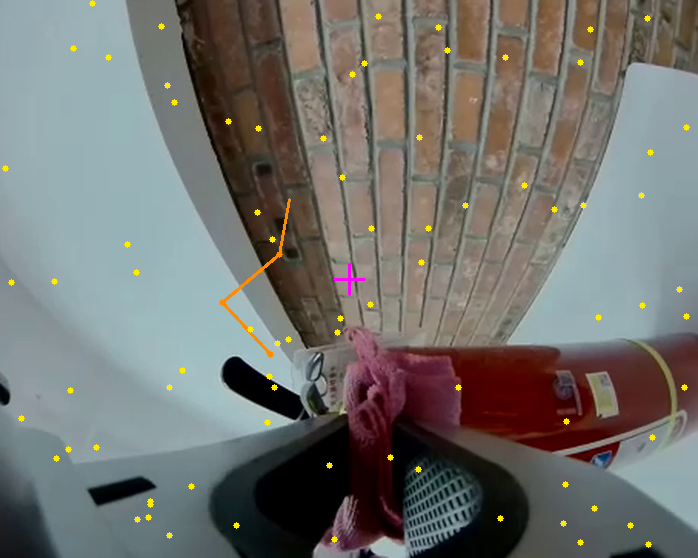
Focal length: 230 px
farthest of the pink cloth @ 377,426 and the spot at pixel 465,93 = The spot at pixel 465,93
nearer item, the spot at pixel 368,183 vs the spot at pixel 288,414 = The spot at pixel 288,414
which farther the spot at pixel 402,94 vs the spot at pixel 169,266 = The spot at pixel 169,266
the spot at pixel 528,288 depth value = 0.496 metres
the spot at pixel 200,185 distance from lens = 0.330 metres
